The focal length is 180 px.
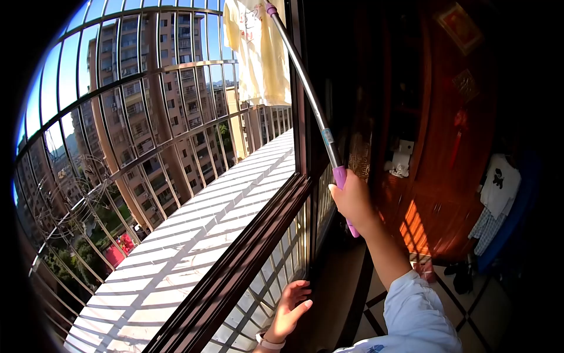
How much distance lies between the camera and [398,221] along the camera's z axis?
144.7cm

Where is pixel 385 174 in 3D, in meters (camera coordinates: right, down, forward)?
(0.761, -0.109, 1.303)

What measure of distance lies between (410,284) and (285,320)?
0.246 metres

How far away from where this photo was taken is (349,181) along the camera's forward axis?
0.310m

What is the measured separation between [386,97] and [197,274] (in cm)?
139.3

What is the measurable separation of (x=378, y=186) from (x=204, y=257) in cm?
130.8

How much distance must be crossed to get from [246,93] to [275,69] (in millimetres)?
250

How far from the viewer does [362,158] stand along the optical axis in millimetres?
1161

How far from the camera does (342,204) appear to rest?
0.984 ft

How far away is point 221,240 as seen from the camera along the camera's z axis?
2.149 ft

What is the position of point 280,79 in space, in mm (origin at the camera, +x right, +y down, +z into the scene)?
(-47, -493, 711)

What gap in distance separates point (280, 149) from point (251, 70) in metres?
0.685

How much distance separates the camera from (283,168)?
1.118m

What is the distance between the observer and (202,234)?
677 mm

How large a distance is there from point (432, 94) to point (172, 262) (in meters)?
1.678

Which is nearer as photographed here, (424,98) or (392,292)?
(392,292)

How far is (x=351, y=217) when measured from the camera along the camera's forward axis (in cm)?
28.9

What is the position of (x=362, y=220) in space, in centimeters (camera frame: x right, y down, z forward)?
(12.1, 5.4, 28.2)

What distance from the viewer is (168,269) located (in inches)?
20.24
